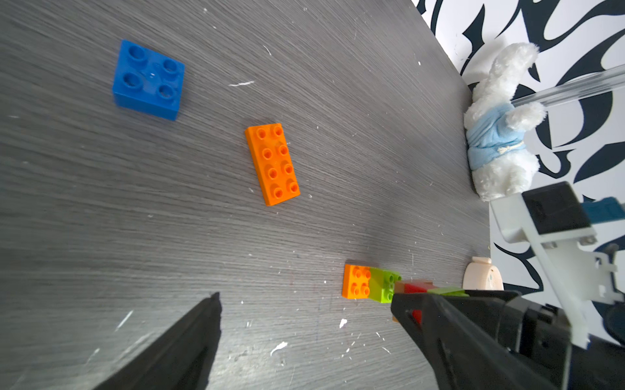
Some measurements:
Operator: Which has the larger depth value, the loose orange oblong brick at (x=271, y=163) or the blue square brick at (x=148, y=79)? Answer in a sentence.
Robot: Depth comparison of the loose orange oblong brick at (x=271, y=163) and the blue square brick at (x=148, y=79): the farther is the loose orange oblong brick.
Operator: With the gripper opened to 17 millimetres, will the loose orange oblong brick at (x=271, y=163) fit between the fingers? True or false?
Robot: False
